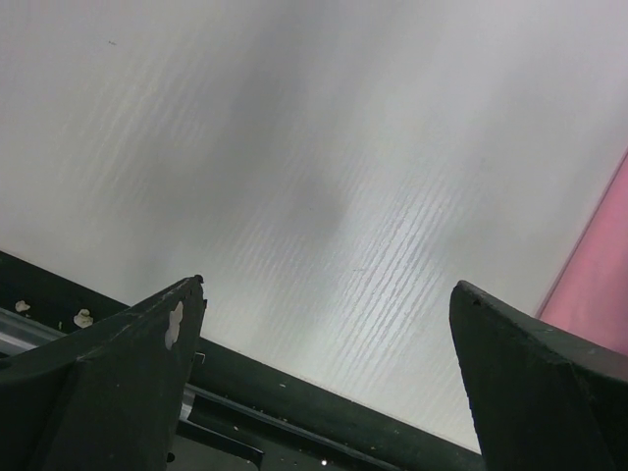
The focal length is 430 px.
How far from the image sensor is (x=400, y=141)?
207mm

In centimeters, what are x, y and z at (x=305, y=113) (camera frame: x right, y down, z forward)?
(-0.4, -5.7, 20.0)

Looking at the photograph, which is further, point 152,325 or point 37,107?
point 37,107

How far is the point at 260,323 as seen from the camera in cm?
22.2

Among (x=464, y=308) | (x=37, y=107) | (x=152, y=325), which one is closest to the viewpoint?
(x=152, y=325)

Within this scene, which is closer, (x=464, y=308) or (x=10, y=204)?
(x=464, y=308)

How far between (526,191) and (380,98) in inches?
3.62

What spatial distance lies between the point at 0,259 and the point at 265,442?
0.17 meters

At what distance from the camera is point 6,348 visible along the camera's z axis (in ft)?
0.69

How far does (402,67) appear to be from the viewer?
199 mm

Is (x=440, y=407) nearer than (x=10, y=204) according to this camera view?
No

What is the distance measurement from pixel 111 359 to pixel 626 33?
0.859ft

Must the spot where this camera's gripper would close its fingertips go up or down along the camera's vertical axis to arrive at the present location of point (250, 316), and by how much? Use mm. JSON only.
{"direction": "down", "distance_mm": 23}

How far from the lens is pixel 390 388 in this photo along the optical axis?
23.8cm

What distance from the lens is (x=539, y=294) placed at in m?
0.23

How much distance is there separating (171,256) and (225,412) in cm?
9.2

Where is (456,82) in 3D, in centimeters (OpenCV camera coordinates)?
(6.9, -7.4, 20.3)

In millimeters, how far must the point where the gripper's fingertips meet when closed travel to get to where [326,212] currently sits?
69

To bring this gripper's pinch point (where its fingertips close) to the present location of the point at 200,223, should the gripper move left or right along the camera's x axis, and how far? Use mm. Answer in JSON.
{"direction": "left", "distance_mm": 58}

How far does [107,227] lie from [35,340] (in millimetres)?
71

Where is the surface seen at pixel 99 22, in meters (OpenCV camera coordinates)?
(-0.092, -0.092, 0.183)

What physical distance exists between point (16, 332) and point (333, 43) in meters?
0.21

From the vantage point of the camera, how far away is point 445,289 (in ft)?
0.75

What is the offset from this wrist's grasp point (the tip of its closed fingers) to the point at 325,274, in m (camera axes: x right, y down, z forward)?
(0.003, 0.001, 0.070)

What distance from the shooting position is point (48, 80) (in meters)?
0.19

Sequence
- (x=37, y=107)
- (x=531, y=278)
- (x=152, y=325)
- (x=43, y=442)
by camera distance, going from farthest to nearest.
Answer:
1. (x=531, y=278)
2. (x=37, y=107)
3. (x=152, y=325)
4. (x=43, y=442)

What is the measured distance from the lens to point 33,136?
19.1 cm
